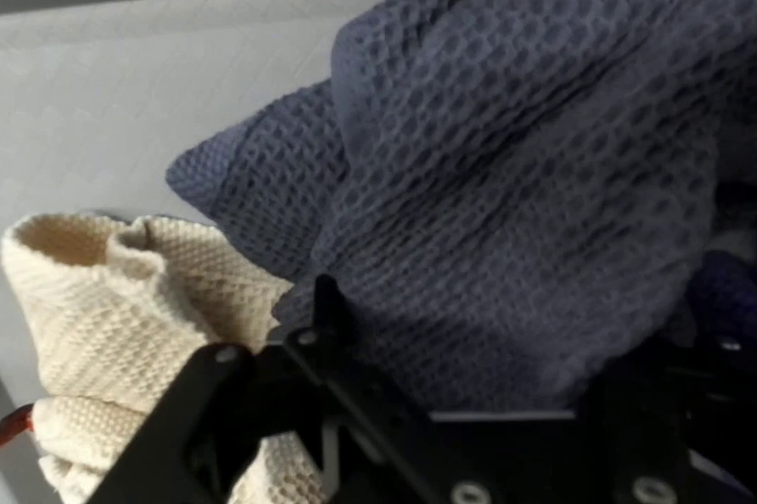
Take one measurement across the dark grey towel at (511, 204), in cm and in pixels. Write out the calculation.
True size ≈ 13.2 cm
Opposite edges: (193, 204), (715, 204)
Size in pixels = 715 - 193 = 522 px
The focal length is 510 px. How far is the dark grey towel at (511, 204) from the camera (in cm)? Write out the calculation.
Distance = focal length · true size / size in pixels = 510 · 13.2 / 522 = 12.9 cm
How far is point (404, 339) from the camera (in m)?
0.126
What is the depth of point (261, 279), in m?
0.172
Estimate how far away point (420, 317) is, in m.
0.124
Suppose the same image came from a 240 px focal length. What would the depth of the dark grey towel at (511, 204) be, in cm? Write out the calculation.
Distance = focal length · true size / size in pixels = 240 · 13.2 / 522 = 6.1 cm
